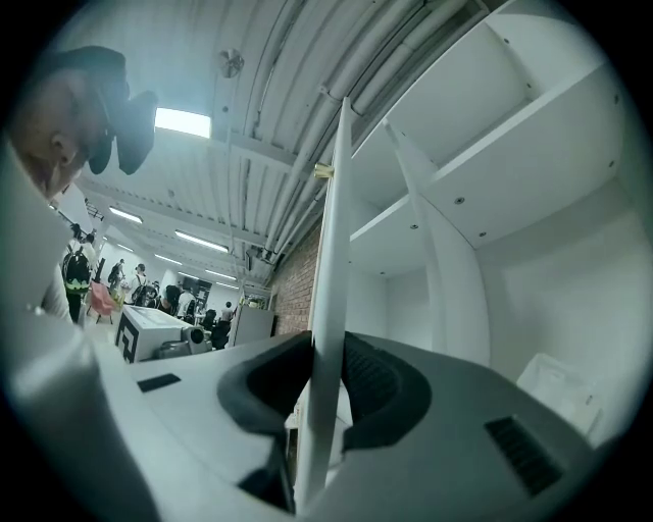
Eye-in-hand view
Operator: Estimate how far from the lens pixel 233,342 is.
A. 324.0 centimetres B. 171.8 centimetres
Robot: B. 171.8 centimetres
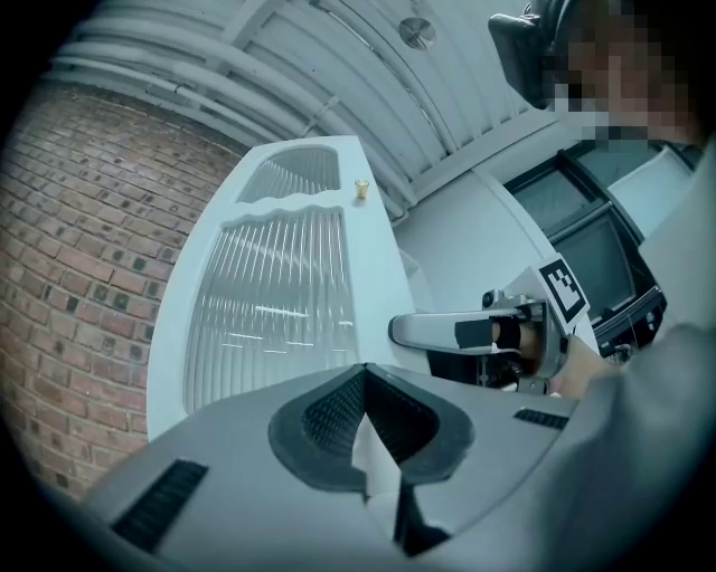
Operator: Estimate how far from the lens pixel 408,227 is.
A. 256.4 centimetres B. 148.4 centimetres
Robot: B. 148.4 centimetres
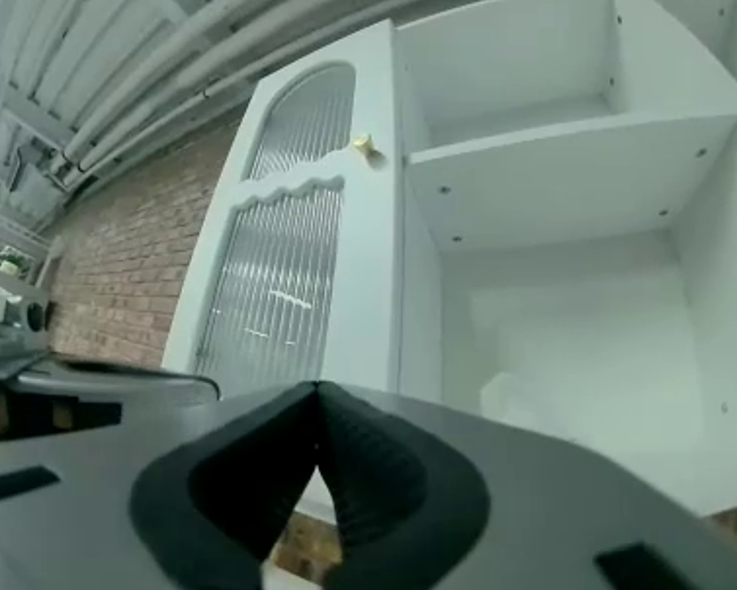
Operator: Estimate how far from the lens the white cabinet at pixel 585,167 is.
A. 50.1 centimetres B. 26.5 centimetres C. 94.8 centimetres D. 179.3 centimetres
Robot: B. 26.5 centimetres
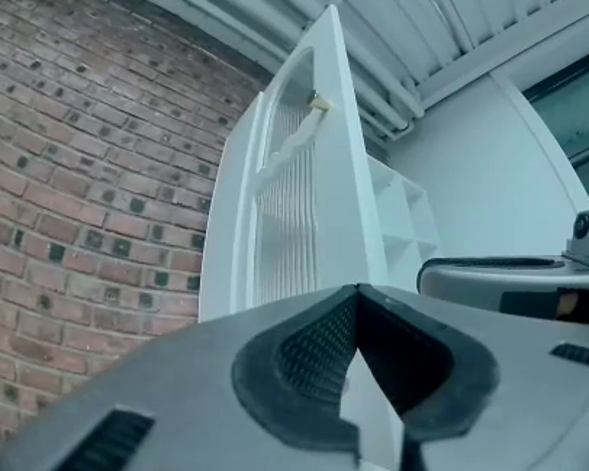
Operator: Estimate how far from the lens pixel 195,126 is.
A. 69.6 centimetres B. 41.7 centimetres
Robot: A. 69.6 centimetres
